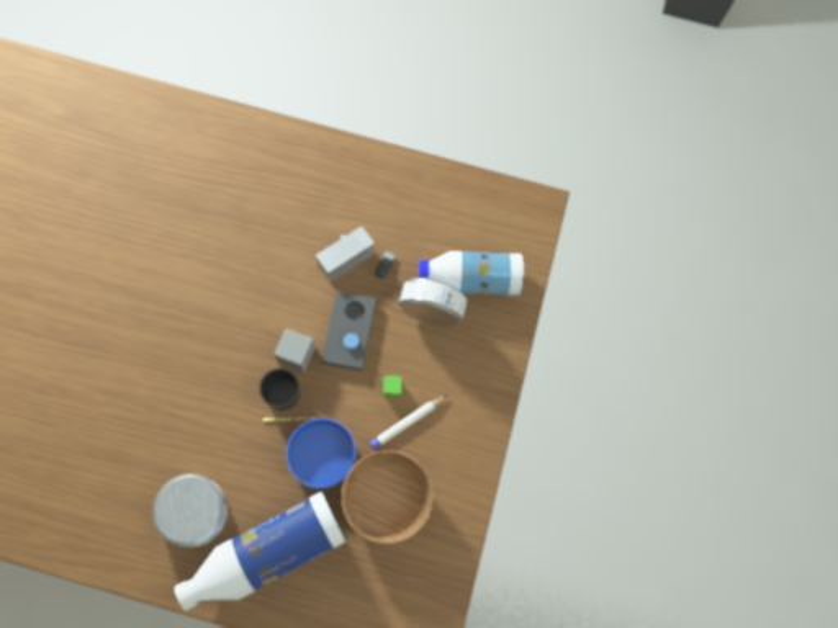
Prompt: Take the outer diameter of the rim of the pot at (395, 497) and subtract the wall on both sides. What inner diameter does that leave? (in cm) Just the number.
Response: 10.7

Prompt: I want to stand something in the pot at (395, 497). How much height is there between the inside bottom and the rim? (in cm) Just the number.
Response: 4.5

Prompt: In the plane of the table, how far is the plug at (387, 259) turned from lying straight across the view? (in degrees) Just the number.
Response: 66

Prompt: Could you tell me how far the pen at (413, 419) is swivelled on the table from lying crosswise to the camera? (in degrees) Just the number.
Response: 35

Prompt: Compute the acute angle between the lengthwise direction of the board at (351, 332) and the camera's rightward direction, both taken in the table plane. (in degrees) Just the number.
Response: 80

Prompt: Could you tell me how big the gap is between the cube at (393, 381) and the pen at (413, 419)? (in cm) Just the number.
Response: 2.8

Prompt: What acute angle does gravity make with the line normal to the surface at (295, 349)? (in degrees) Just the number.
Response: 1

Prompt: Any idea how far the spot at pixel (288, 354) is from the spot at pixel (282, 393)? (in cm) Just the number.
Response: 5.8

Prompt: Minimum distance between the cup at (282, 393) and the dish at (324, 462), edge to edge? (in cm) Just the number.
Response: 2.8

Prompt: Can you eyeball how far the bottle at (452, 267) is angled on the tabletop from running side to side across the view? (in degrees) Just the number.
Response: 1

